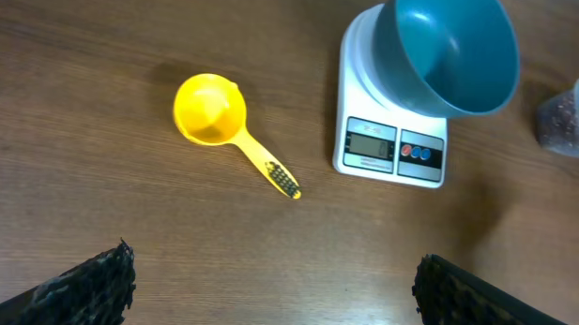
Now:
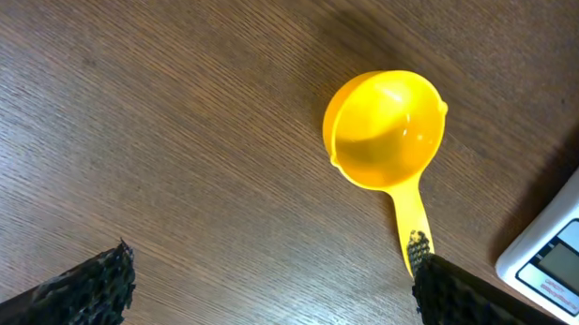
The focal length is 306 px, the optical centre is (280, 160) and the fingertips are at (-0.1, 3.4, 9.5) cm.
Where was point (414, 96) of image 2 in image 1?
[217, 87]
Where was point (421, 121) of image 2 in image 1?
[230, 98]
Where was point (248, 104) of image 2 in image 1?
[126, 133]
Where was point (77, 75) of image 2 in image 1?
out of view
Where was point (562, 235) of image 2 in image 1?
[350, 128]
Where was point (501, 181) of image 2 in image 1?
[305, 117]
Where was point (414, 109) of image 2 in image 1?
[224, 95]
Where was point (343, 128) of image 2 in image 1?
[189, 122]
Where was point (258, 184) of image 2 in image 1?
[155, 180]
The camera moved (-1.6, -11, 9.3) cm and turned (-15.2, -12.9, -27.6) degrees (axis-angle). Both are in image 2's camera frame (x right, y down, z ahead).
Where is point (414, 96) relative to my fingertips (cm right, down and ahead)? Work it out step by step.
Match in image 1: (217, 87)
Lens distortion: small
Without the rotation = (217, 87) rotated by (15.2, 12.9, 27.6) degrees = (347, -10)
Disparity in y = -10 − 96 = -106 px
Pixels from centre = -10 − 160 = -170 px
Depth = (focal length × move down − pixels from centre × move ahead) / disparity = (306 × (-11) − (-170) × 9.3) / (-106) = (-3366 − (-1581)) / (-106) = -1785 / (-106) = 16.8 cm
Right of the camera = (x − centre x) × depth / focal length = (414 − 280) × 16.8 / 306 = 7.4 cm
Down from the camera = (y − centre y) × depth / focal length = (96 − 160) × 16.8 / 306 = -3.5 cm
From the fingertips = (right, down, depth) − fingertips = (7.4, -3.5, 16.8) − (-0.1, 3.4, 9.5) = (7.5, -6.9, 7.3) cm
If I closed now, would that point be between the fingertips? no
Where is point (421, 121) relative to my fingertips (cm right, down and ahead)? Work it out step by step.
Match in image 1: (230, 98)
Lens distortion: small
Without the rotation = (230, 98) rotated by (15.2, 12.9, 27.6) degrees = (354, 8)
Disparity in y = 8 − 121 = -113 px
Pixels from centre = 8 − 160 = -152 px
Depth = (focal length × move down − pixels from centre × move ahead) / disparity = (306 × (-11) − (-152) × 9.3) / (-113) = (-3366 − (-1413.6)) / (-113) = -1952.4 / (-113) = 17.3 cm
Right of the camera = (x − centre x) × depth / focal length = (421 − 280) × 17.3 / 306 = 8.0 cm
Down from the camera = (y − centre y) × depth / focal length = (121 − 160) × 17.3 / 306 = -2.2 cm
From the fingertips = (right, down, depth) − fingertips = (8.0, -2.2, 17.3) − (-0.1, 3.4, 9.5) = (8.1, -5.6, 7.8) cm
If I closed now, would that point be between the fingertips? no
